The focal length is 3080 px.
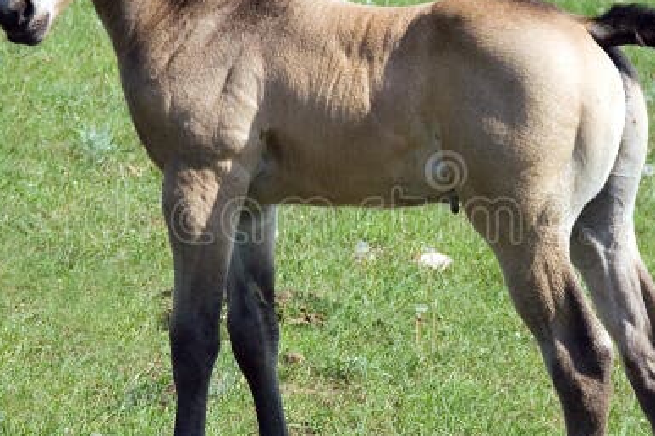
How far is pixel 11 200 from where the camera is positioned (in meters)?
16.8

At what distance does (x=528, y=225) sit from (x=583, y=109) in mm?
413

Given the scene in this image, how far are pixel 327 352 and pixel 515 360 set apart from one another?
0.88 m

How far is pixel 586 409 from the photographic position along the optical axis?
9884 mm

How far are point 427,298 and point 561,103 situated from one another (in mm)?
5827

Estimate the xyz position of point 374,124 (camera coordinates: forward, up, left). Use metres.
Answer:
(10.26, 0.31, -0.16)

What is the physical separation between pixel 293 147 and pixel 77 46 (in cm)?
1043

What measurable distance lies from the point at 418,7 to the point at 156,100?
97 cm

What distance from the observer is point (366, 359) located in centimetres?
1419

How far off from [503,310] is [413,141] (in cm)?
514

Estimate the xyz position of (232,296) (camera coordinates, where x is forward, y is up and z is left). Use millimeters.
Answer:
(11191, -286, 344)

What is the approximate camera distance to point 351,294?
15378 mm

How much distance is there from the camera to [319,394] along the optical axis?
1373 cm

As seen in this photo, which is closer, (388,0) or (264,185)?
(264,185)

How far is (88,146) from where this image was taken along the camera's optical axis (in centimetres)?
1789

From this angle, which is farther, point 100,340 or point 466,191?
point 100,340

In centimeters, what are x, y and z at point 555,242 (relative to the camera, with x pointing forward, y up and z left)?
(972, -8, -72)

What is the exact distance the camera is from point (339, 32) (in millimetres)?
10613

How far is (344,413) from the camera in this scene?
13326mm

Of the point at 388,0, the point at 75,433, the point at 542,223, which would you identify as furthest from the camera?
the point at 388,0

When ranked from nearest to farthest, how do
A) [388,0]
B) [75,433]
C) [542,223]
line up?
1. [542,223]
2. [75,433]
3. [388,0]

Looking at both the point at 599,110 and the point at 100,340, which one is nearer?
the point at 599,110

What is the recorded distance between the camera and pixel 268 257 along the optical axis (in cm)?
1127
